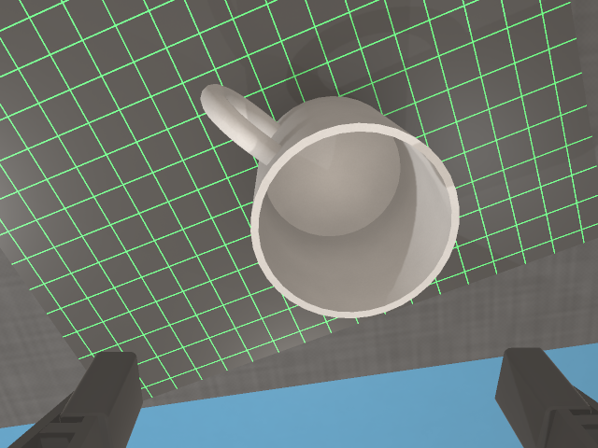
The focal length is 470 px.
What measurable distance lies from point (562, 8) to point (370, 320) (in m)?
0.199

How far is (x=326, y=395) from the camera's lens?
1465 mm

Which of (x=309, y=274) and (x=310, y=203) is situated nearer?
(x=309, y=274)

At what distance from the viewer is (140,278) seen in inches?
10.99

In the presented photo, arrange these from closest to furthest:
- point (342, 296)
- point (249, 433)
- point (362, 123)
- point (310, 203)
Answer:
point (362, 123), point (342, 296), point (310, 203), point (249, 433)

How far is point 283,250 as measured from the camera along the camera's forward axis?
22.3cm

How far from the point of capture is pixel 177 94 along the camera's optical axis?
24.2 centimetres

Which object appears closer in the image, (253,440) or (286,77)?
(286,77)

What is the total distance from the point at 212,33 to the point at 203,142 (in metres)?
0.055

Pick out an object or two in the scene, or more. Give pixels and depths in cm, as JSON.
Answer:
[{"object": "mug", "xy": [341, 203], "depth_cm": 26.3}]

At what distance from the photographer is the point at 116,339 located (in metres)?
0.293

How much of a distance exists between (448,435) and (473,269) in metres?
1.476

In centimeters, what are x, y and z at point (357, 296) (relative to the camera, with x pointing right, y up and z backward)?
(2.5, -3.2, -20.6)

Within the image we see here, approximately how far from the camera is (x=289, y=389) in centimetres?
145.1

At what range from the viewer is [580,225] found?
27.9 cm

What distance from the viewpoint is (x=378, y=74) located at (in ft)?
0.797

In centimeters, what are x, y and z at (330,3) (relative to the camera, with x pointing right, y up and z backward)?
(1.5, 10.7, -23.0)

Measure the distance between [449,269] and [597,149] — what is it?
0.104 m
